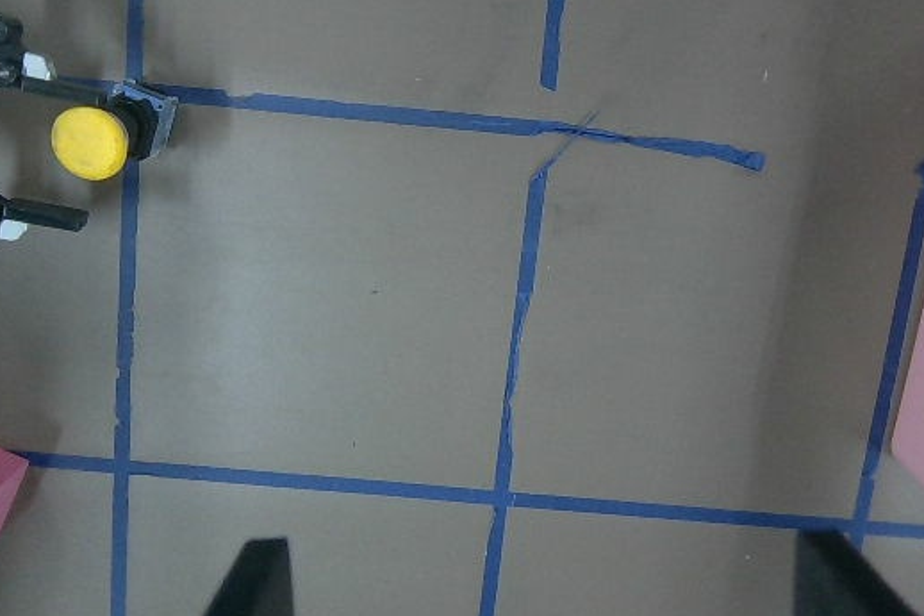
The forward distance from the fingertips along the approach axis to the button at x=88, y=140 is 26.4 cm.
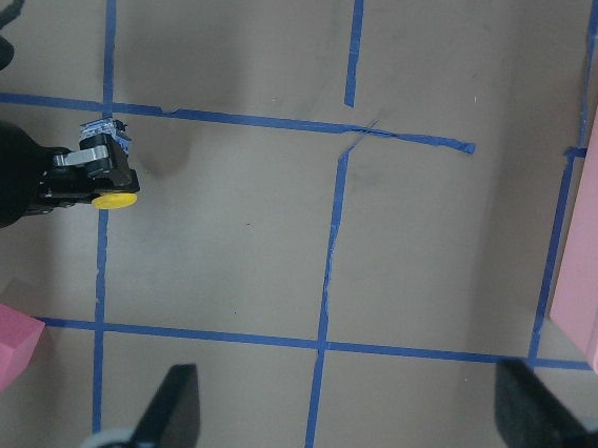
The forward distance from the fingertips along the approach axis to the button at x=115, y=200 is 26.1 cm.
